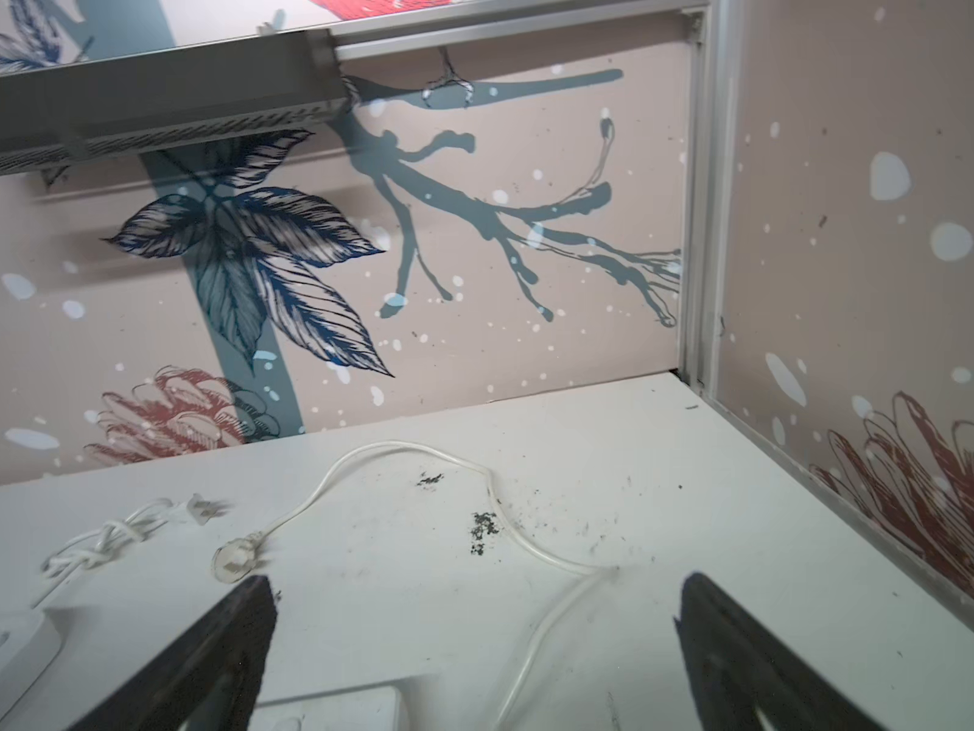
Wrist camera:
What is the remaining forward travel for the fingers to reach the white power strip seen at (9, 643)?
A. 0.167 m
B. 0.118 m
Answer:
B
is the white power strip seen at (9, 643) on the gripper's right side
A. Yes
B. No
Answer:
B
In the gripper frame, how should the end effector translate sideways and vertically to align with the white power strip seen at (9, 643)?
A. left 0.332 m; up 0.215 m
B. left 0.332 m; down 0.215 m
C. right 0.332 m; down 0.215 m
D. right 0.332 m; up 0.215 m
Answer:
B
